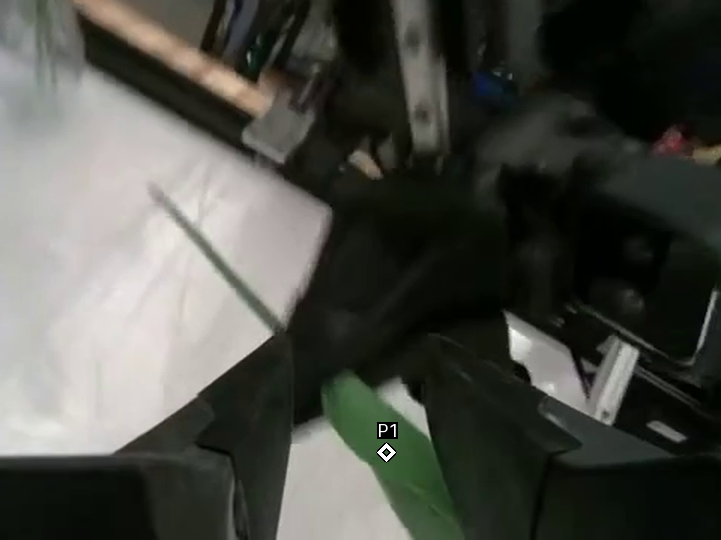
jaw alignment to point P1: Right: 0.01 meters, then down: 0.02 meters
